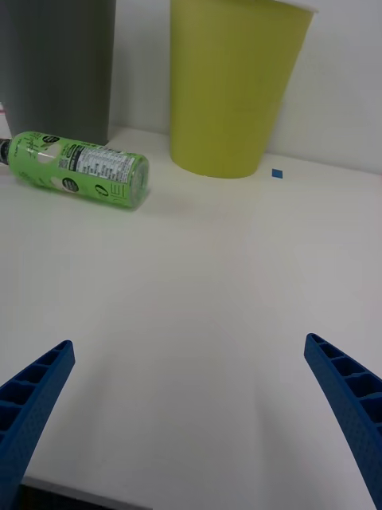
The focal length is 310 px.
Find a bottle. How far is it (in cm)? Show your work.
Position in the image: (117, 178)
Edge pixels: (67, 191), (78, 142)
Apparent size = √((78 - 67)² + (191 - 142)²) = 50 px
Actual size ≈ 6.0 cm
Depth = focal length × actual size / apparent size = 310 × 6.0 / 50 = 37.2 cm
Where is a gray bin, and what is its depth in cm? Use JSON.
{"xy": [51, 66], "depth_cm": 41.1}
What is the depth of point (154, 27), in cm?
54.0
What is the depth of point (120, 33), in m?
0.555
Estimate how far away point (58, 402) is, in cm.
19.2
